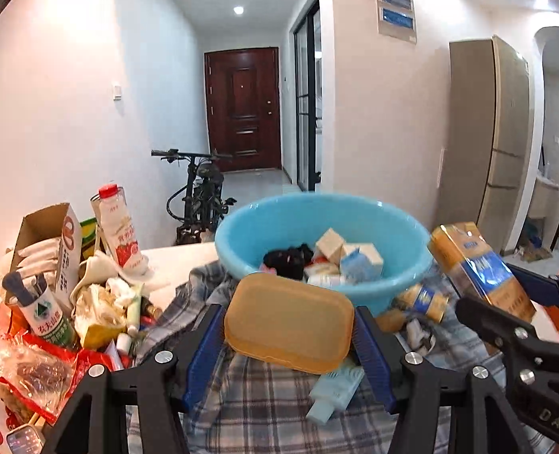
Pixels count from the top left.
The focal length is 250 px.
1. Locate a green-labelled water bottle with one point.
not in frame
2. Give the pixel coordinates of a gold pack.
<424, 303>
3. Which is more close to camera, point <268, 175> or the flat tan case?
the flat tan case
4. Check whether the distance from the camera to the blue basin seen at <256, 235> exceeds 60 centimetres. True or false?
false
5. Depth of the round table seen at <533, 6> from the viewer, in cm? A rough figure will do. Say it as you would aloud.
not in this picture
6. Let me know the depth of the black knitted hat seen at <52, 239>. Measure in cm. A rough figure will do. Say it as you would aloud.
no black knitted hat visible
